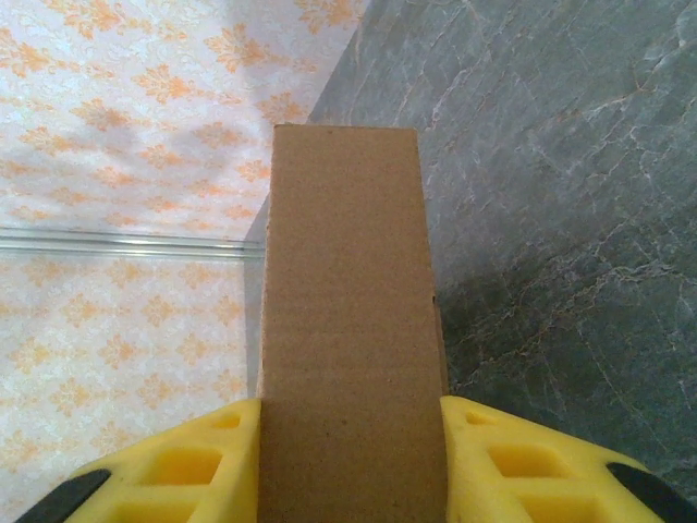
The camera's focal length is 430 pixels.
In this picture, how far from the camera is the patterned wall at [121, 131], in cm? 49.7
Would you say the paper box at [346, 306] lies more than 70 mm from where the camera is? Yes
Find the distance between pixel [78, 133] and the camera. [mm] 494
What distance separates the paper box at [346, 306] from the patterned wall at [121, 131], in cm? 50.9
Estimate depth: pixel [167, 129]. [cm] 50.2
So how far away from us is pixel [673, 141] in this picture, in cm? 14.1
